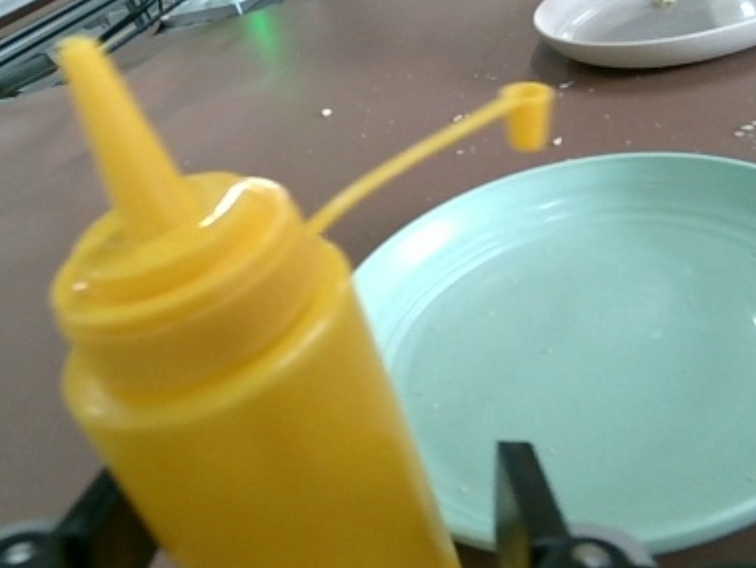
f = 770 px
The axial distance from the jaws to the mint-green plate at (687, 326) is 10.9 centimeters.
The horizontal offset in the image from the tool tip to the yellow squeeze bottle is 1.0 centimeters left.
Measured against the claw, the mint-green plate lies right.
